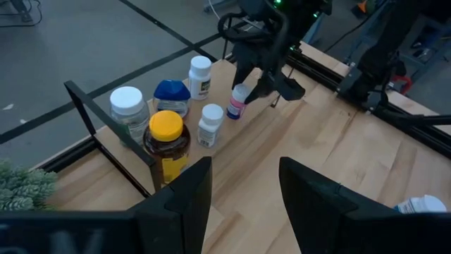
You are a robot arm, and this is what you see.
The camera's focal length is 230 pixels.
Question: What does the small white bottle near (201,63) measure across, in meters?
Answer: 0.047 m

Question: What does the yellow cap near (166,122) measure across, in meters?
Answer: 0.045 m

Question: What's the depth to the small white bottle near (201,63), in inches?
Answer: 19.3 in

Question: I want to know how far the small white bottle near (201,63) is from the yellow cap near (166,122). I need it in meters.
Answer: 0.213 m

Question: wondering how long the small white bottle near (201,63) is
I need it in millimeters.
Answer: 100 mm

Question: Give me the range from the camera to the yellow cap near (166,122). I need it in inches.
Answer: 12.8 in

